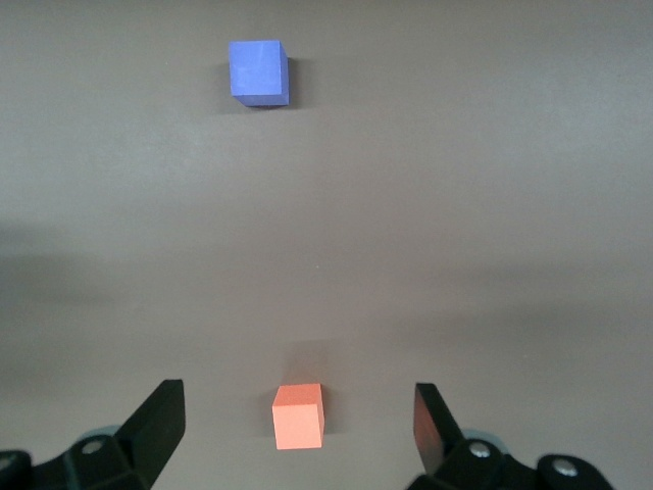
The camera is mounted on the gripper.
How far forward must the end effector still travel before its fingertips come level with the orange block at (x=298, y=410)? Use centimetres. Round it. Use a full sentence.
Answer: The orange block at (x=298, y=410) lies ahead of the gripper tips, along the gripper axis, by 33 cm.
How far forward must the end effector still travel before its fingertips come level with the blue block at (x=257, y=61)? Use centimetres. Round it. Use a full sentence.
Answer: The blue block at (x=257, y=61) lies ahead of the gripper tips, along the gripper axis, by 32 cm.
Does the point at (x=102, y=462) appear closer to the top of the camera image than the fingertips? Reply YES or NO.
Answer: NO.
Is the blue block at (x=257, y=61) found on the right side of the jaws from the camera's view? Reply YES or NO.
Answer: NO
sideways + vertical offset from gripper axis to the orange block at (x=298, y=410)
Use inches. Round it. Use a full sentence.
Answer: To line the gripper up with the orange block at (x=298, y=410) in its own frame, it should move 1 in left and 8 in down.
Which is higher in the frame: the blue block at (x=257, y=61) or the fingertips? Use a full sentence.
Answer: In the frame, the blue block at (x=257, y=61) appears higher than the fingertips.
